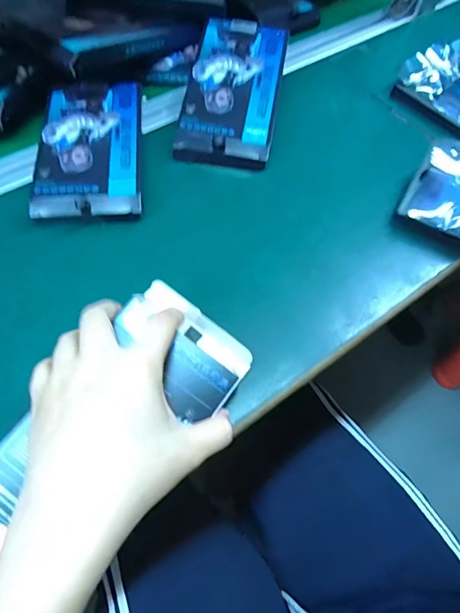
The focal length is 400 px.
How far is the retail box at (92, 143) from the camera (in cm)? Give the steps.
Edges: (83, 83), (83, 217)
Real size ≈ 12.8 cm
Apparent size = 217 - 83 = 134 px
Depth = focal length · real size / apparent size = 400 · 12.8 / 134 = 38.2 cm
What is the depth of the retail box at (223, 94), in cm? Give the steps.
Edges: (241, 19), (217, 165)
Real size ≈ 15.3 cm
Apparent size = √((241 - 217)² + (165 - 19)²) = 148 px
Depth = focal length · real size / apparent size = 400 · 15.3 / 148 = 41.4 cm
